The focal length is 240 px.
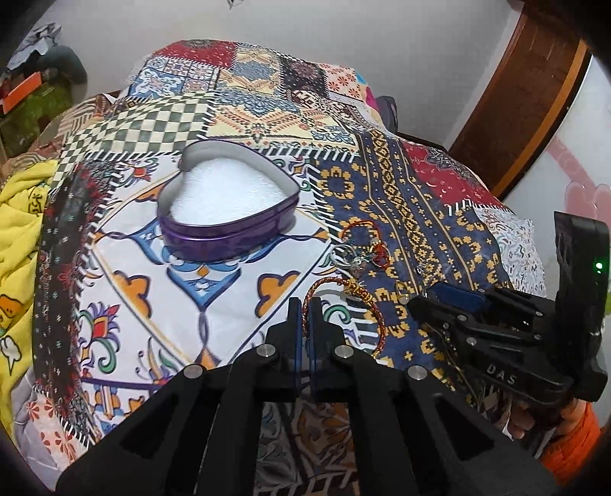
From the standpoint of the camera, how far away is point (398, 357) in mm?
133

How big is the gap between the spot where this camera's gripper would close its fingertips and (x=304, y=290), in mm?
23

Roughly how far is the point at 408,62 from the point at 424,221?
1.65 metres

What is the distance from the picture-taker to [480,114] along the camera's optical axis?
133.1cm

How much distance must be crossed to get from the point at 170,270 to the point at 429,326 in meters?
0.19

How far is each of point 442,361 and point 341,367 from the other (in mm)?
107

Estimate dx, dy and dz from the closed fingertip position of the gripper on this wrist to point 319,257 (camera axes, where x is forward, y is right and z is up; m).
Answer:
(0.043, 0.010, 0.026)

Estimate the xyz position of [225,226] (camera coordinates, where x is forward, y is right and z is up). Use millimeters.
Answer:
(128, -46, 11)

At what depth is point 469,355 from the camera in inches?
3.67

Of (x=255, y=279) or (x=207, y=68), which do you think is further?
(x=207, y=68)

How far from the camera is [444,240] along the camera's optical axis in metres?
0.21

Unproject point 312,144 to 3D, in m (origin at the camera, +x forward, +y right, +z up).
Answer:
(0.231, 0.007, 0.108)

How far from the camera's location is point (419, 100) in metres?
1.43

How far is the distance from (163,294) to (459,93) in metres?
2.27

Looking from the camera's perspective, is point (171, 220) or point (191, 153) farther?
point (191, 153)

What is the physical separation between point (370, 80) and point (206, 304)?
67.39 inches

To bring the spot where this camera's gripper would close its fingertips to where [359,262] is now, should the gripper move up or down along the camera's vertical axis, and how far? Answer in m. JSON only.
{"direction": "up", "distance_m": 0.022}

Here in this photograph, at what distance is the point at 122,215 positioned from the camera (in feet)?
0.45

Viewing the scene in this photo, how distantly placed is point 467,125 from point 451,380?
2.24 meters

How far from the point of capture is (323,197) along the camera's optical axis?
224mm

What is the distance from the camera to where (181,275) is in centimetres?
12.8

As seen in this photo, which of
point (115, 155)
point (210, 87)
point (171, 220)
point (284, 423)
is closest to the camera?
point (284, 423)

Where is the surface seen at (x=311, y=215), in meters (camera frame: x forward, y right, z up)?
(0.195, 0.005, 0.025)

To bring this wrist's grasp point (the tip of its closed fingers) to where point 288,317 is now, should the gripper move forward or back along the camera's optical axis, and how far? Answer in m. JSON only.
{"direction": "back", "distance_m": 0.026}

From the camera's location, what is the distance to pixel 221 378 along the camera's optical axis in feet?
0.23

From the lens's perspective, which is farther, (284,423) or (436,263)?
(436,263)

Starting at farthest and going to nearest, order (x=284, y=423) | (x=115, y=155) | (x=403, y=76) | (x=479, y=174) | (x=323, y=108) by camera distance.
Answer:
1. (x=479, y=174)
2. (x=403, y=76)
3. (x=323, y=108)
4. (x=115, y=155)
5. (x=284, y=423)
